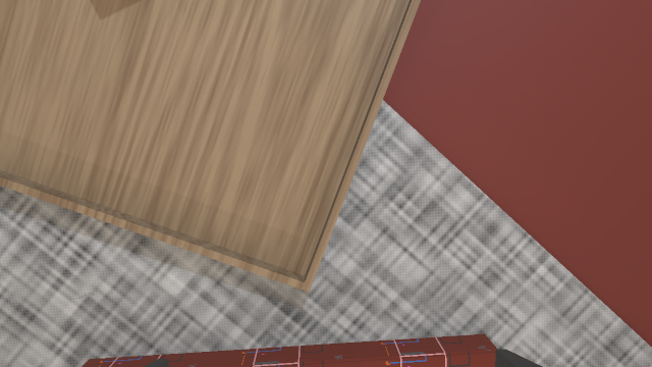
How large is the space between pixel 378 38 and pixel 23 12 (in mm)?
150

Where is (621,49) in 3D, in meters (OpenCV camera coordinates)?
(0.136, -0.061, 0.188)

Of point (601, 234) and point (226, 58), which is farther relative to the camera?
point (601, 234)

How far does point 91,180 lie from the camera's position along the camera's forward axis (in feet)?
0.60

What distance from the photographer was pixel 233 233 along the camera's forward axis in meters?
0.19

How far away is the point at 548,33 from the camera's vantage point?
0.609 feet

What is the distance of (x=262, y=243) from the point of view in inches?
7.41

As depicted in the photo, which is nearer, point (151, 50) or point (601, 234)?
point (151, 50)

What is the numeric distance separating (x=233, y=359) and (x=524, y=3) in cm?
20.8

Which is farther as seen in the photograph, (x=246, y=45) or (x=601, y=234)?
(x=601, y=234)

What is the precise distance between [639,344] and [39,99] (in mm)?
305

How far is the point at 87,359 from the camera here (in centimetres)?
19.5

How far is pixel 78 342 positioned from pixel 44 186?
75mm

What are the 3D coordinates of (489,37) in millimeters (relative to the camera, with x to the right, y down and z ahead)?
(74, -66, 185)

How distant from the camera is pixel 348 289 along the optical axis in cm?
19.5

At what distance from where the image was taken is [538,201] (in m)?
0.20

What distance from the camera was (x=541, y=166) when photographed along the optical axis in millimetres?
193

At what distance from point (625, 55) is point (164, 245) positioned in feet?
0.75

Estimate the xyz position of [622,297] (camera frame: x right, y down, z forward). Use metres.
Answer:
(0.147, 0.056, 0.202)

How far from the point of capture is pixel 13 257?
0.616ft
